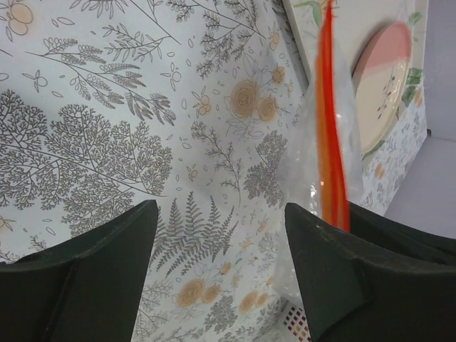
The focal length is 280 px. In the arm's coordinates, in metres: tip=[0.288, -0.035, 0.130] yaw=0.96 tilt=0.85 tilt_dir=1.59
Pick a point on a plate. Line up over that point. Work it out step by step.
Plate: at (382, 67)
Spot straight below the gripper: (127, 154)
Error right in the picture ≈ 0.416 m
Error up in the picture ≈ 0.054 m
Picture right, in the arm's axes = (cos(yaw), sin(yaw)) = (cos(0.96), sin(0.96)) = (0.574, 0.819)
Picture up, in the arm's axes = (-sin(yaw), cos(yaw)) = (-0.819, 0.574)
Move = error right * picture right + error up * picture up = 0.416 * (0.574, 0.819) + 0.054 * (-0.819, 0.574) = (0.195, 0.372) m
New position = tip + move = (0.288, -0.035) + (0.195, 0.372) = (0.483, 0.337) m
Length of the move = sqrt(0.195^2 + 0.372^2) = 0.420 m
Lined up before moving (within 0.02 m)? 0.420 >= 0.02, so no
